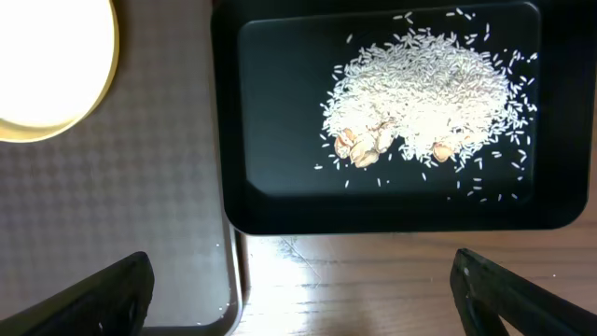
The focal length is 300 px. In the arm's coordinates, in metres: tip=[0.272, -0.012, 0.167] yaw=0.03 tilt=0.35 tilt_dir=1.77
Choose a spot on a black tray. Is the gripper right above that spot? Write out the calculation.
Black tray: at (281, 46)
Where the gripper would land: (309, 189)
Error right in the image ≈ -0.025 m
Error up in the image ≈ 0.124 m
Image right, in the arm's axes = (cos(yaw), sin(yaw)) = (cos(0.03), sin(0.03)) = (1.000, 0.030)
Image up, in the arm's axes = (-sin(yaw), cos(yaw)) = (-0.030, 1.000)
Move = error right × image right + error up × image up = -0.025 × (1.000, 0.030) + 0.124 × (-0.030, 1.000) = (-0.029, 0.123) m
Goal = tip + move = (0.272, -0.012) + (-0.029, 0.123) = (0.243, 0.111) m
Length of the move = √((-0.029)² + 0.123²) = 0.126 m
Lined up (within 0.02 m)? 0.126 ≥ 0.02, so no
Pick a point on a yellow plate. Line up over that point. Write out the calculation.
Yellow plate: at (59, 33)
Where the gripper would land: (309, 189)
Error right in the image ≈ -0.225 m
Error up in the image ≈ 0.139 m
Image right, in the arm's axes = (cos(yaw), sin(yaw)) = (cos(0.03), sin(0.03)) = (1.000, 0.030)
Image up, in the arm's axes = (-sin(yaw), cos(yaw)) = (-0.030, 1.000)
Move = error right × image right + error up × image up = -0.225 × (1.000, 0.030) + 0.139 × (-0.030, 1.000) = (-0.229, 0.132) m
Goal = tip + move = (0.272, -0.012) + (-0.229, 0.132) = (0.043, 0.120) m
Length of the move = √((-0.229)² + 0.132²) = 0.264 m
Lined up before moving (within 0.02 m)? 0.264 ≥ 0.02, so no
